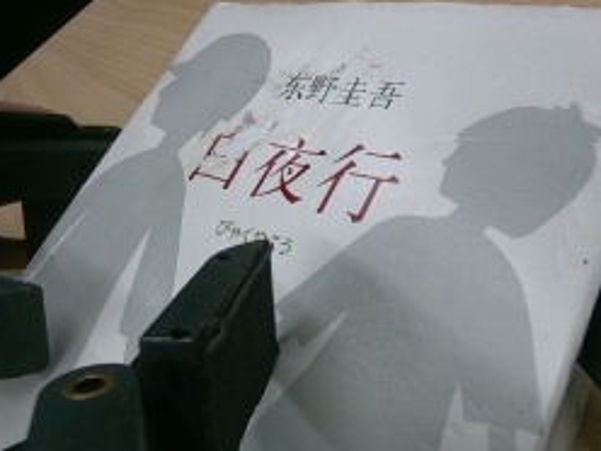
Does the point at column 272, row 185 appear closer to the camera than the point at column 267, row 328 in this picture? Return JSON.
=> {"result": false}
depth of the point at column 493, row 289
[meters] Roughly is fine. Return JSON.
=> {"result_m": 0.08}
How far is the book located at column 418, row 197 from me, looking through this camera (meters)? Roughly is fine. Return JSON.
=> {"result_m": 0.10}
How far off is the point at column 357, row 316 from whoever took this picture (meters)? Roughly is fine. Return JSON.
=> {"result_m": 0.09}
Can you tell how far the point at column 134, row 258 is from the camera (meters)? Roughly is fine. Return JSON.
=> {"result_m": 0.14}
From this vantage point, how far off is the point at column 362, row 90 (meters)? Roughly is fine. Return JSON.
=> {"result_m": 0.14}
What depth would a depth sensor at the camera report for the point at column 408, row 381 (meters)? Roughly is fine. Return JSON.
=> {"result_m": 0.08}
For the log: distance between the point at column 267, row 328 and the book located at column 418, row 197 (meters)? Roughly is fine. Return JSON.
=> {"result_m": 0.04}
